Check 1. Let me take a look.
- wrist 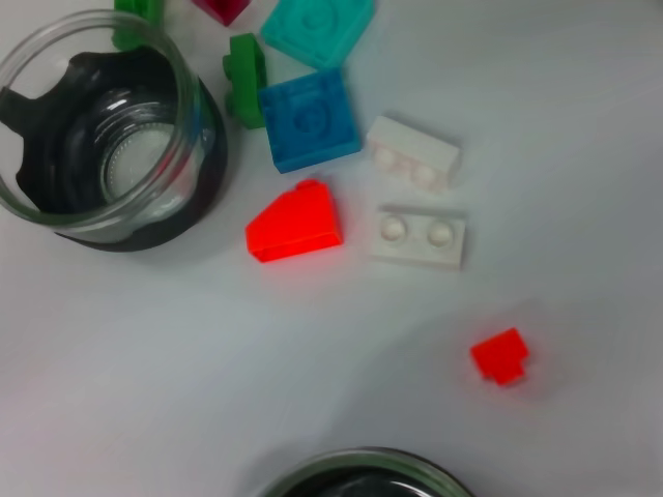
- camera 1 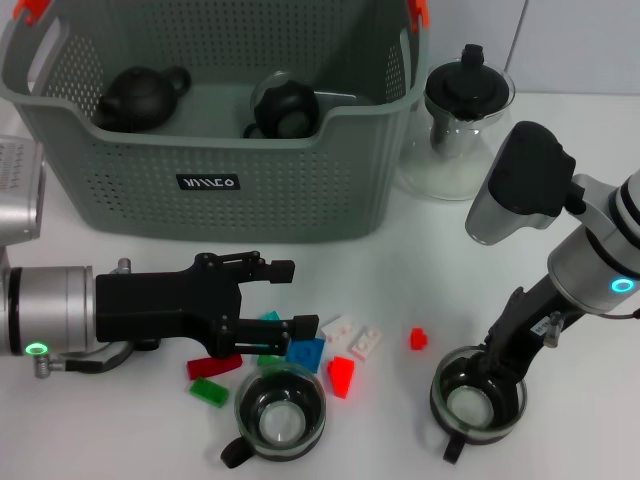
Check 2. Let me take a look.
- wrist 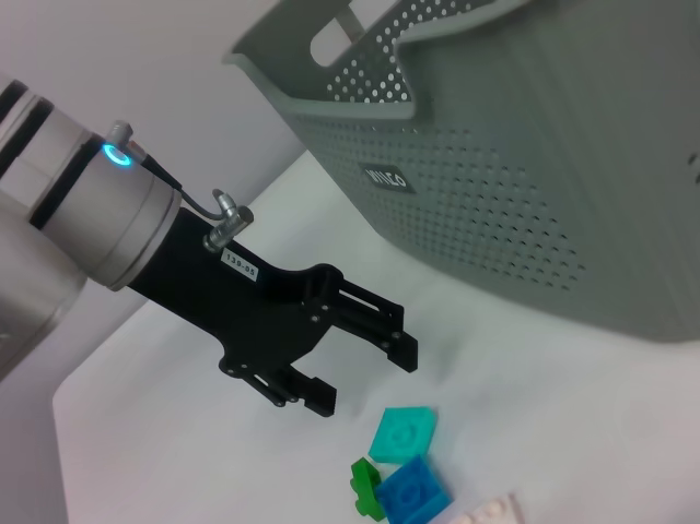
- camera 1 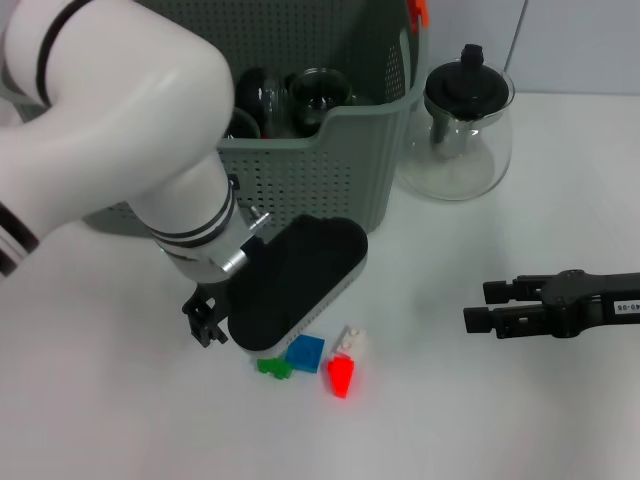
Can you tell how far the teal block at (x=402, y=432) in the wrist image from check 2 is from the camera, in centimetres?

38 centimetres.

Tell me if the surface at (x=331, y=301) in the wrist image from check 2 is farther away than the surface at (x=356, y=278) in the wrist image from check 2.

No.

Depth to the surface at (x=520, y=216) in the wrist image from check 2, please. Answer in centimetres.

31 centimetres.

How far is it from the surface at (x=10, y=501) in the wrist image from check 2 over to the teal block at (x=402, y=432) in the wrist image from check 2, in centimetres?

65 centimetres.

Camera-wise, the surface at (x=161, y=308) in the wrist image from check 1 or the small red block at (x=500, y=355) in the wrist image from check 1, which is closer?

The small red block at (x=500, y=355) in the wrist image from check 1.

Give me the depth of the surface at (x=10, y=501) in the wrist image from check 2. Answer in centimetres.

81 centimetres.

